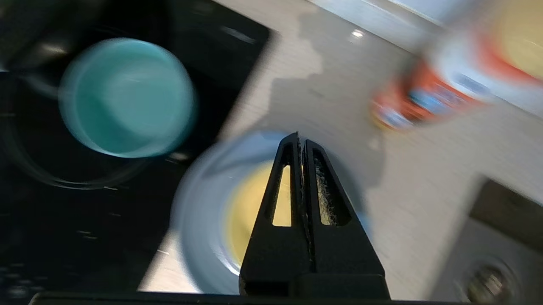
Depth of the plate at x=199, y=212 from the viewer (inches)? A rough figure will do. Leave out the unit.
12
the teal bowl at x=125, y=97 further than 16 in from cam
No.
what is distance of the yellow-green bowl at x=250, y=207 to the camera
Measure in inches. A rough figure will do. Leave out the unit.
11
Please estimate how far point x=440, y=52 lies from the teal bowl at x=125, y=97. Measure in inches. A rough figure will do. Leave out the unit.
12
Estimate, in the real 3D scene, the distance from the plate at x=199, y=212 to the yellow-green bowl at x=250, y=207. Measure in inches. A rough figure will do. Leave out the unit.
2
Point x=256, y=184 is how far from the camera (inches)? A rough figure will do. Leave out the unit.
11
